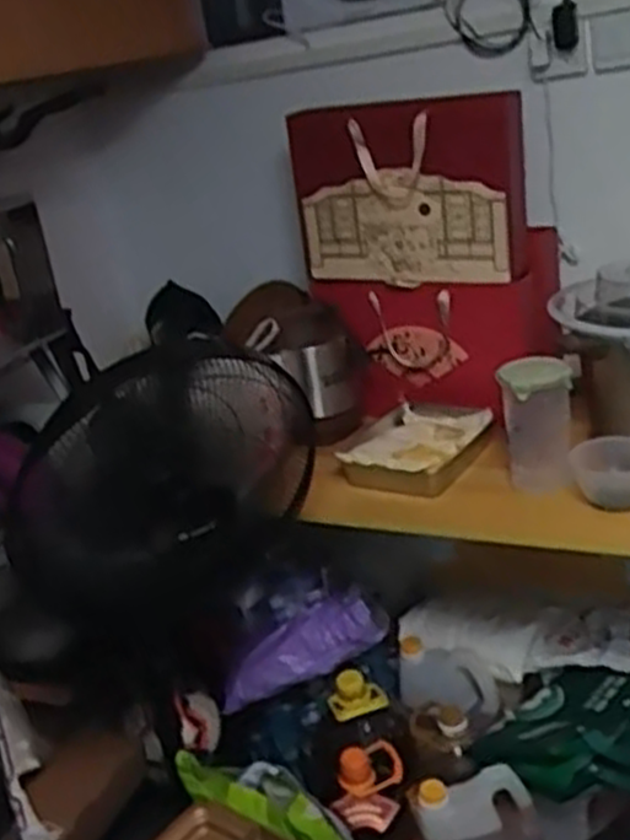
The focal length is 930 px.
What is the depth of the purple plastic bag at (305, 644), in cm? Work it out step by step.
Edge pixels: (222, 711), (387, 614)
Real size ≈ 36.8 cm
Apparent size = √((387 − 222)² + (711 − 614)²) = 191 px
Distance from the camera = focal length × real size ÷ apparent size = 930 × 36.8 ÷ 191 = 179.2 cm
